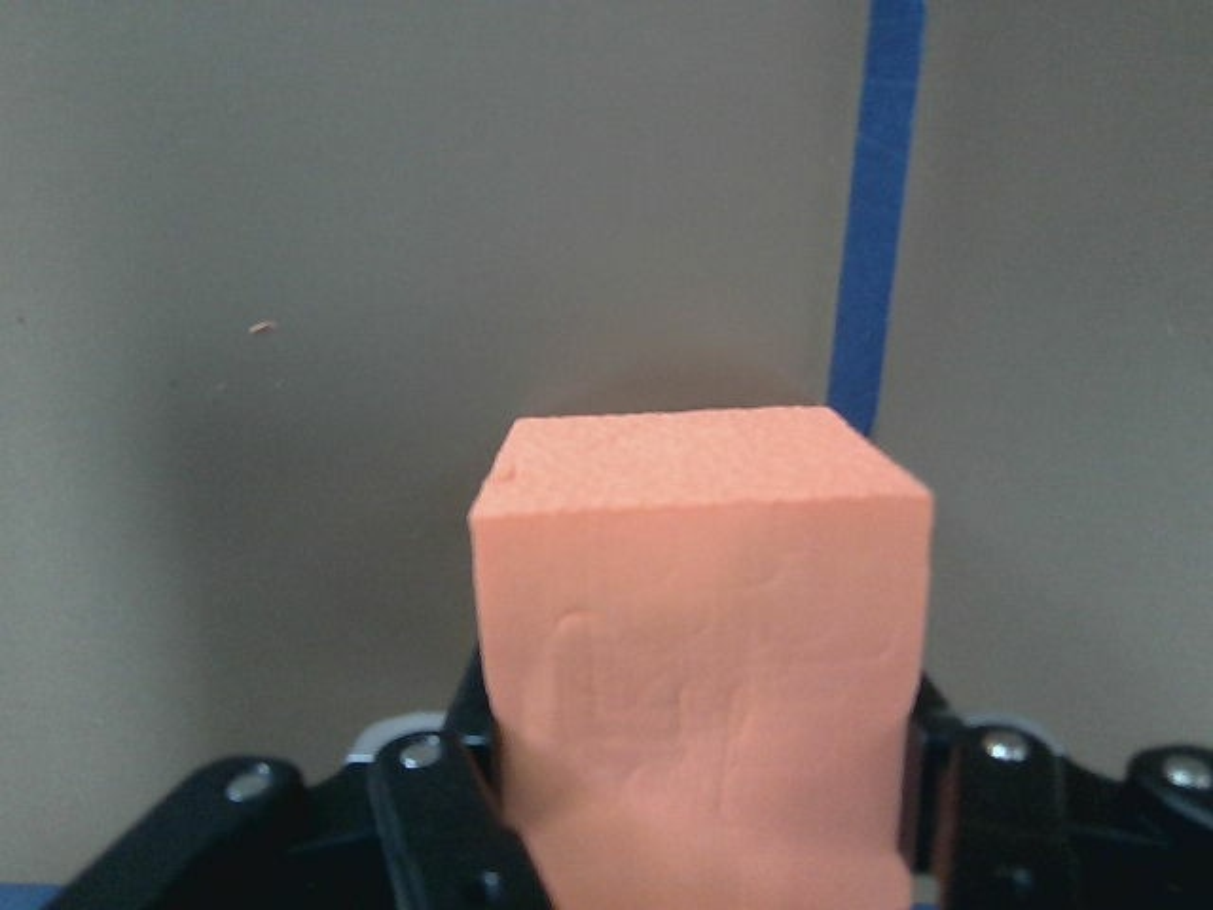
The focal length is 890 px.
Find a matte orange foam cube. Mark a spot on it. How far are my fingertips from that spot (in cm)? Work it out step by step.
Where the fingertips would meet: pixel (685, 667), depth ~ 15.9 cm
Matte orange foam cube: pixel (702, 579), depth ~ 11.1 cm
Forward = object depth - fingertip depth = 11.1 - 15.9 = -4.8 cm
Right of the fingertips ~ -0.1 cm
Down from the fingertips ~ -2.3 cm
Distance = sqrt(forward**2 + right**2 + down**2) = sqrt((-4.8)**2 + (-0.1)**2 + (-2.3)**2) = 5.3 cm
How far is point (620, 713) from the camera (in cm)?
11.5
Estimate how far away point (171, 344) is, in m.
0.165
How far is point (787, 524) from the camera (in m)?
0.110
